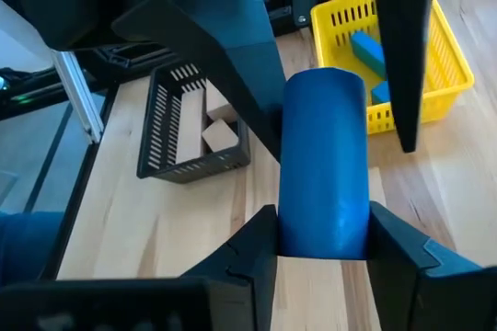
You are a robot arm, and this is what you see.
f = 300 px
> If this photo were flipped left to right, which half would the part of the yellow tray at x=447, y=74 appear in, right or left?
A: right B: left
B
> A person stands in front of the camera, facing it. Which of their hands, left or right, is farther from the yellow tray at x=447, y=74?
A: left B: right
B
